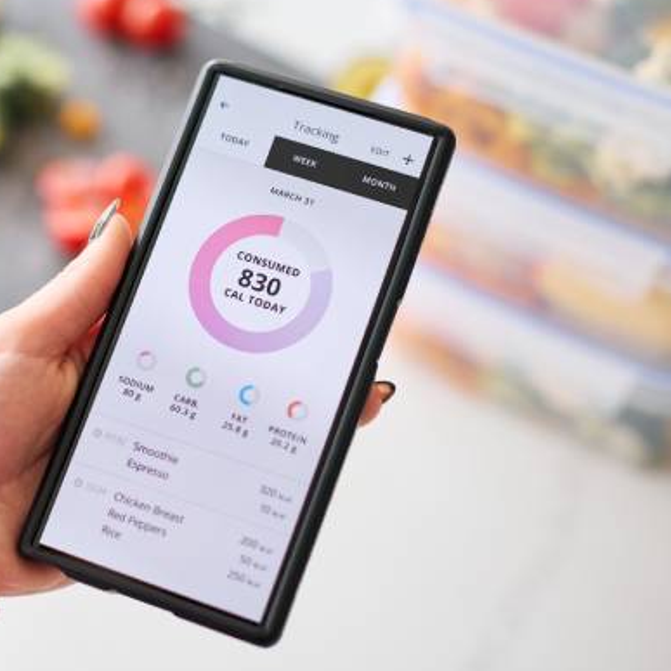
Q1. Which one is more distant from the lens: the surface at <233, 255> or the container lid near <555, 338>?
A1. The container lid near <555, 338>.

Q2. Compute the depth difference, the plastic food container near <555, 368> minus the black phone case near <342, 415>. Roughly is fine. Say it as you would aloud.
A2. Twenty centimetres.

Q3. closest to cam between the surface at <586, 522> and the surface at <217, 456>?
A3. The surface at <217, 456>.

Q4. Estimate how far from the lens the smartphone near <238, 352> is. Roughly is fine. Say it as you would aloud.
A4. Sixty-four centimetres.

Q5. I want to know how far the surface at <214, 453> is from the camera. Roughly is fine. Say it as you would aloud.
A5. Sixty-four centimetres.

Q6. Please give distance of the plastic food container near <555, 368> from the black phone case near <342, 415>. Roughly is fine. Say it as you would aloud.
A6. Twenty-three centimetres.

Q7. I'd like to know the distance between the smartphone near <238, 352> and the container lid near <555, 338>. Roughly is fine. Say it as you would aloud.
A7. Twenty-three centimetres.

